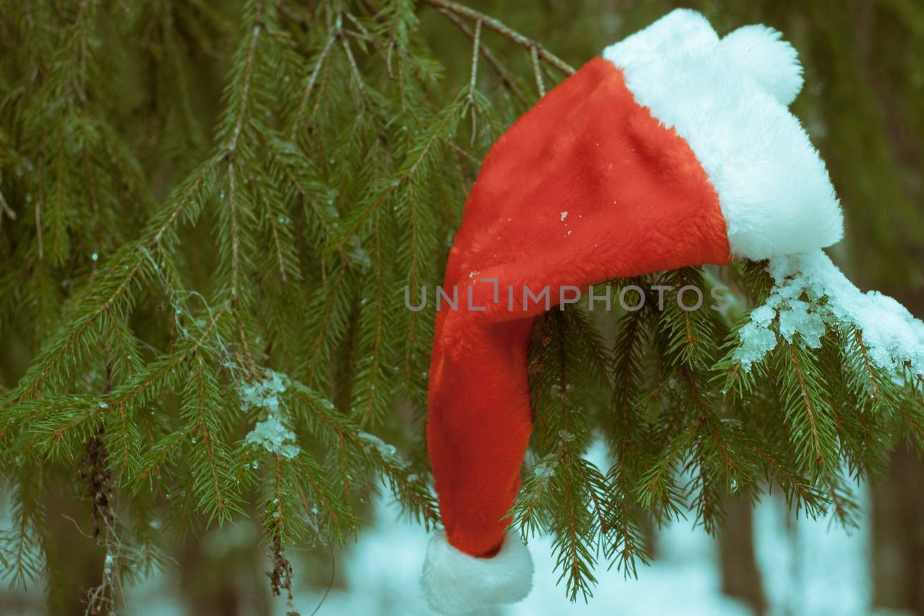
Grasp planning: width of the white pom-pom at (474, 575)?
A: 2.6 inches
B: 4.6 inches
A

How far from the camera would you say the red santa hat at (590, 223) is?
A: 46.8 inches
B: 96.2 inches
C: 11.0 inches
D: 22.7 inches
D

